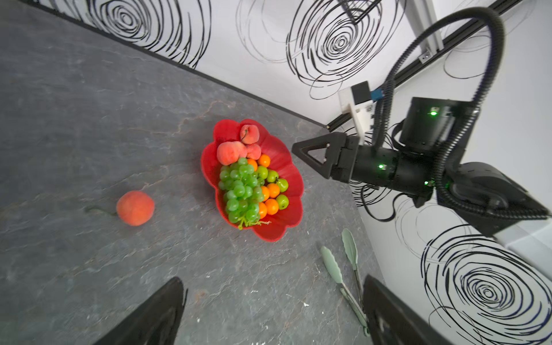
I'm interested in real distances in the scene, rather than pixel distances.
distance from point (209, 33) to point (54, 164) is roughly 0.37 metres
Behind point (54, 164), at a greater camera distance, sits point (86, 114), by 0.04 metres.
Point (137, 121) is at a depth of 0.33 metres.
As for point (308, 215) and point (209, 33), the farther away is point (308, 215).
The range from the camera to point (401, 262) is 0.68 metres.
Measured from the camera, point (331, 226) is 0.58 metres away.
